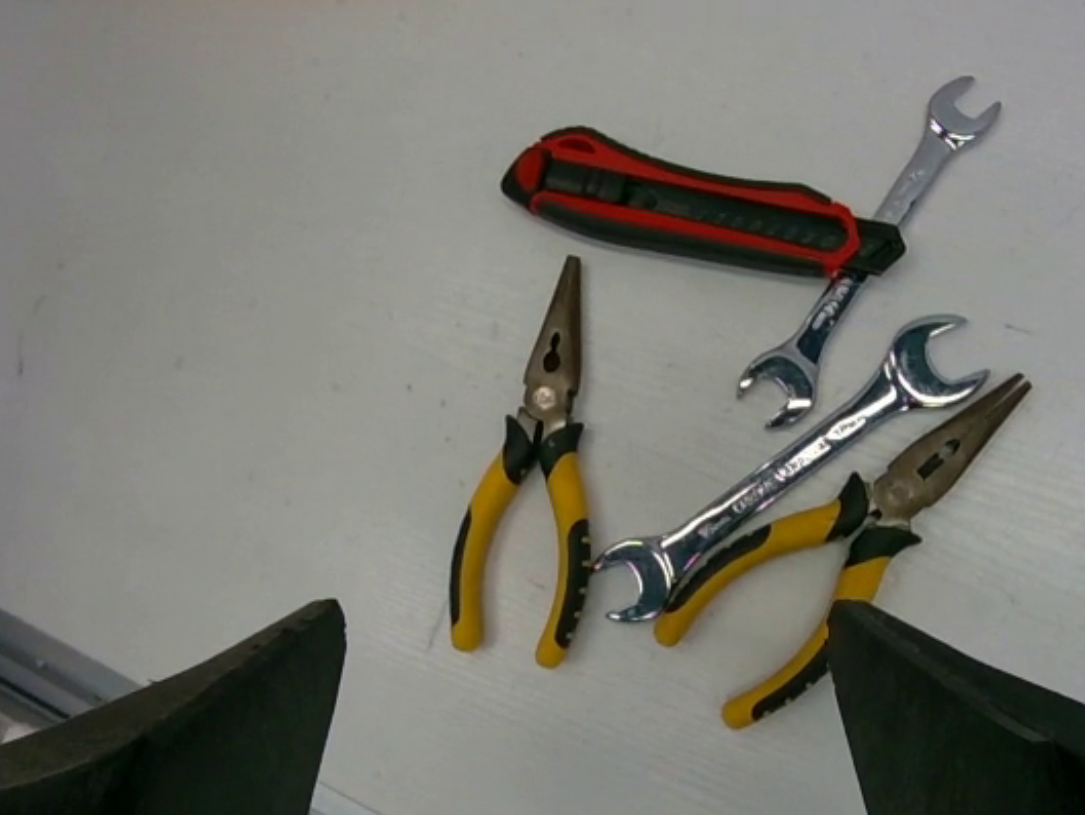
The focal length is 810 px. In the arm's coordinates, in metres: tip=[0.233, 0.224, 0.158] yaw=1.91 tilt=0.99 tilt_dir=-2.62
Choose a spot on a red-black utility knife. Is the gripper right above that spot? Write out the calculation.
Red-black utility knife: pixel (612, 193)
Spot straight below the gripper: (697, 609)
Error right in the picture ≈ -0.027 m
Error up in the picture ≈ 0.160 m
Picture right, in the arm's axes = (cos(yaw), sin(yaw)) = (cos(1.91), sin(1.91)) = (-0.333, 0.943)
Picture up, in the arm's axes = (-sin(yaw), cos(yaw)) = (-0.943, -0.333)
Move = error right × picture right + error up × picture up = -0.027 × (-0.333, 0.943) + 0.160 × (-0.943, -0.333) = (-0.142, -0.079) m
Target = tip + move = (0.233, 0.224) + (-0.142, -0.079) = (0.091, 0.145) m
Distance to move = √((-0.142)² + (-0.079)²) = 0.162 m
Lined up (within 0.02 m)? 0.162 ≥ 0.02, so no
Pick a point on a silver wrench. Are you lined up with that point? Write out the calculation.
Silver wrench: pixel (790, 364)
Spot straight below the gripper: (697, 609)
Error right in the picture ≈ 0.037 m
Error up in the picture ≈ 0.092 m
Picture right, in the arm's axes = (cos(yaw), sin(yaw)) = (cos(1.91), sin(1.91)) = (-0.333, 0.943)
Picture up, in the arm's axes = (-sin(yaw), cos(yaw)) = (-0.943, -0.333)
Move = error right × picture right + error up × picture up = 0.037 × (-0.333, 0.943) + 0.092 × (-0.943, -0.333) = (-0.099, 0.004) m
Target = tip + move = (0.233, 0.224) + (-0.099, 0.004) = (0.134, 0.228) m
Distance to move = √((-0.099)² + 0.004²) = 0.099 m
Lined up (within 0.02 m)? 0.099 ≥ 0.02, so no
